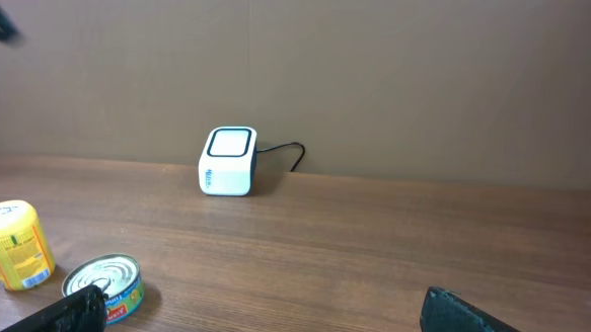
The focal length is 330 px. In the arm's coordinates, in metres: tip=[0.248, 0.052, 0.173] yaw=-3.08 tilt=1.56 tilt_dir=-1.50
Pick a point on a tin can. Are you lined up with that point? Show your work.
Tin can: pixel (109, 272)
Spot straight below the gripper: below the image
Offset right in the image ~ -0.167 m
Offset up in the image ~ 0.194 m
Image right, in the arm's axes = (cos(yaw), sin(yaw)) = (cos(-3.08), sin(-3.08)) = (-0.998, -0.062)
Image up, in the arm's axes = (-sin(yaw), cos(yaw)) = (0.062, -0.998)
Move = offset right * image right + offset up * image up = -0.167 * (-0.998, -0.062) + 0.194 * (0.062, -0.998) = (0.179, -0.183) m
Target = tip + move = (0.248, 0.052) + (0.179, -0.183) = (0.427, -0.131) m
Distance to move = sqrt(0.179**2 + (-0.183)**2) = 0.256 m
Lined up (within 0.02 m)? 0.256 >= 0.02, so no
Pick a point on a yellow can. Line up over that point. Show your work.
Yellow can: pixel (6, 227)
Spot straight below the gripper: below the image
Offset right in the image ~ -0.272 m
Offset up in the image ~ 0.209 m
Image right, in the arm's axes = (cos(yaw), sin(yaw)) = (cos(-3.08), sin(-3.08)) = (-0.998, -0.062)
Image up, in the arm's axes = (-sin(yaw), cos(yaw)) = (0.062, -0.998)
Move = offset right * image right + offset up * image up = -0.272 * (-0.998, -0.062) + 0.209 * (0.062, -0.998) = (0.284, -0.192) m
Target = tip + move = (0.248, 0.052) + (0.284, -0.192) = (0.532, -0.140) m
Distance to move = sqrt(0.284**2 + (-0.192)**2) = 0.343 m
Lined up before the move (within 0.02 m)? 0.343 >= 0.02, so no
